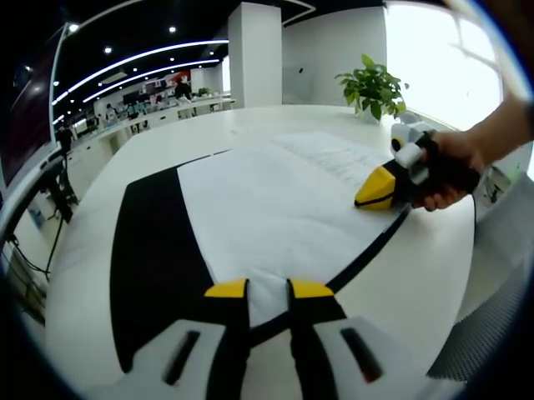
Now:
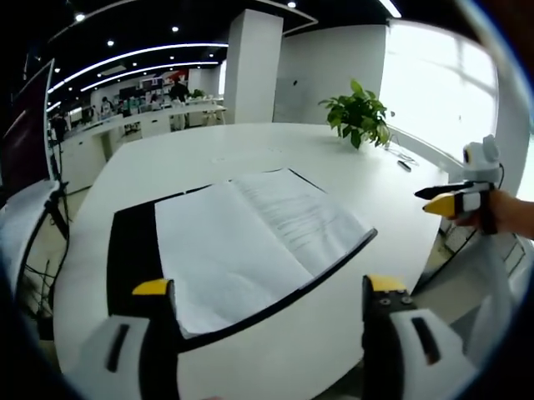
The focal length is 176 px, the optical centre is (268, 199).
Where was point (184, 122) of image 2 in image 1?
hidden
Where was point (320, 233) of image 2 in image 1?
hidden
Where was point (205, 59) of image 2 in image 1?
[206, 58]
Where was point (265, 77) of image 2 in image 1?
[270, 67]
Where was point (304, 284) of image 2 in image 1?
[385, 227]
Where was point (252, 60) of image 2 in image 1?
[255, 51]
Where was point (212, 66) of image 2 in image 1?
[213, 64]
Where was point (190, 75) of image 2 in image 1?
[192, 75]
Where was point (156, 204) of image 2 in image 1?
[179, 168]
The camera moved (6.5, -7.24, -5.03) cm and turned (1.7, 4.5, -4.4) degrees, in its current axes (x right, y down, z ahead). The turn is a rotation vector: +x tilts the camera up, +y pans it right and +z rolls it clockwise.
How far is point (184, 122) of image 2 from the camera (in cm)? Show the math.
In image 1: hidden, so can't triangulate
Depth by eye ≈ 397.8 cm
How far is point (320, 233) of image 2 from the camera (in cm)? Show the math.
In image 1: hidden, so can't triangulate
Depth by eye ≈ 29.2 cm
